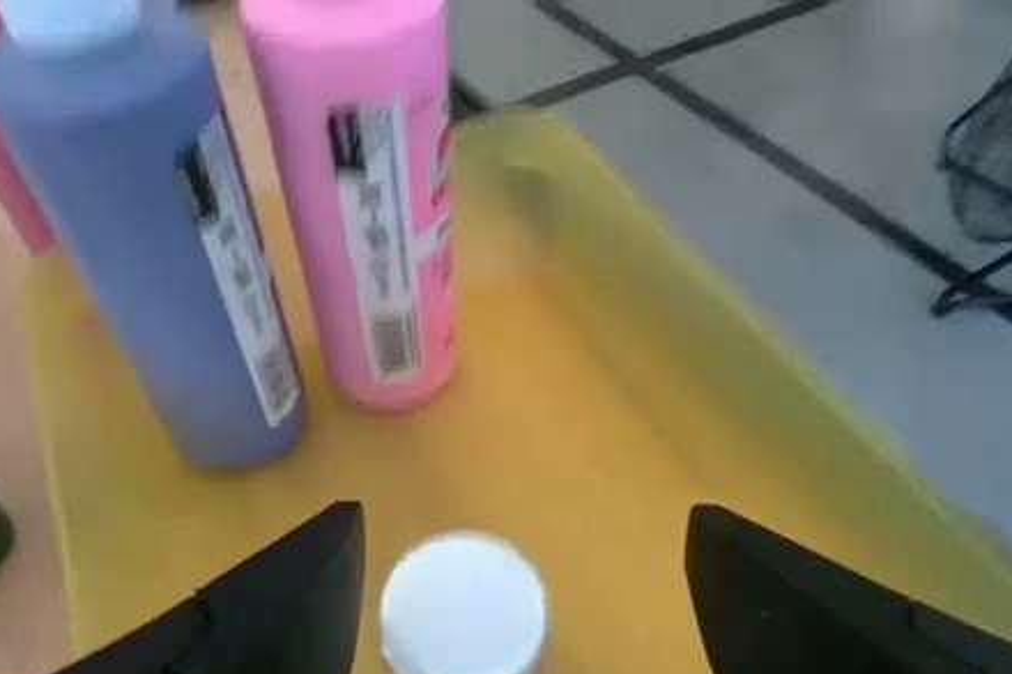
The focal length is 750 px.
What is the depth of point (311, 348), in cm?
28.9
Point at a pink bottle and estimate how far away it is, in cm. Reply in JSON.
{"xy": [346, 54], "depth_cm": 16.6}
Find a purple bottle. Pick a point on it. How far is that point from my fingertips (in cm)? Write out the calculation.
Where the fingertips would meet: at (536, 536), depth ~ 10.9 cm
Purple bottle: at (95, 77), depth ~ 15.0 cm
Forward = object depth - fingertip depth = 15.0 - 10.9 = 4.1 cm
Right of the fingertips ~ -8.5 cm
Down from the fingertips ~ -8.6 cm
Total distance = sqrt(forward**2 + right**2 + down**2) = sqrt(4.1**2 + (-8.5)**2 + (-8.6)**2) = 12.8 cm
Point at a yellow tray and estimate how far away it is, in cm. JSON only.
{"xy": [633, 406], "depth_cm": 26.9}
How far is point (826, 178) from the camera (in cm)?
168.9
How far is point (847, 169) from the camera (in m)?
1.704
